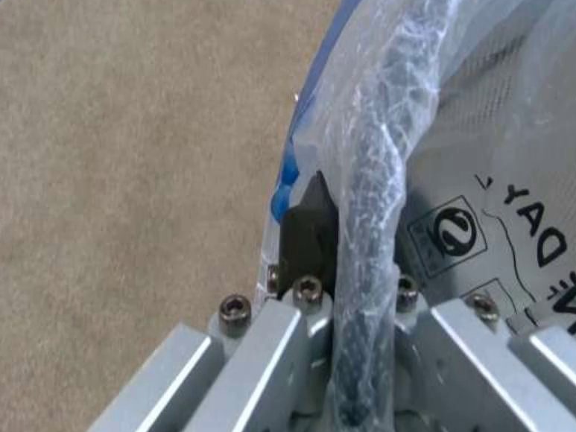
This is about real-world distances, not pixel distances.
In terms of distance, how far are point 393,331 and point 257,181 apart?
40.3 centimetres

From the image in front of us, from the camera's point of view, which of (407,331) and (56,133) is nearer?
(407,331)

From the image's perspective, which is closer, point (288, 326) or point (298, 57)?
point (288, 326)

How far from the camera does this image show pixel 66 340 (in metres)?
0.407

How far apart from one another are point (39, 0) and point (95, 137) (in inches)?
9.03

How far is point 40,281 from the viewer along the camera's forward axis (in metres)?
0.422

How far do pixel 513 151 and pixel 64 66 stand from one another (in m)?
0.567

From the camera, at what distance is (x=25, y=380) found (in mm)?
391

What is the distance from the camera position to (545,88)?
198 mm

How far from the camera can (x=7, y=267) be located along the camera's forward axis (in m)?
0.425

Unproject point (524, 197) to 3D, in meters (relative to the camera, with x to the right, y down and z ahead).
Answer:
(0.144, -0.008, 0.214)

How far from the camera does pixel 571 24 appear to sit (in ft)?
0.577

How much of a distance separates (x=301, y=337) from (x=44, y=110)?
540 mm

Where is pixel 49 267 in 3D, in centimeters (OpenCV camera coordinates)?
(-27.8, 4.5, 42.7)

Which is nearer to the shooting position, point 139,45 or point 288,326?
point 288,326

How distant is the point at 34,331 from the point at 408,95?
17.90 inches

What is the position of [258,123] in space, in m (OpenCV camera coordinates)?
(-0.041, -0.101, 0.522)

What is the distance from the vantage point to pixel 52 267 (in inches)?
16.86

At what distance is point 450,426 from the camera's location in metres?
0.088

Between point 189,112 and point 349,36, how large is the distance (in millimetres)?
409

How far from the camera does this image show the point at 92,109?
49.7 cm

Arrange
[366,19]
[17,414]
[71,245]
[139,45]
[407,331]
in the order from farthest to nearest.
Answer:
[139,45] → [71,245] → [17,414] → [366,19] → [407,331]

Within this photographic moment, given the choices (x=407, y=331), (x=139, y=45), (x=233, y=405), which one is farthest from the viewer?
(x=139, y=45)
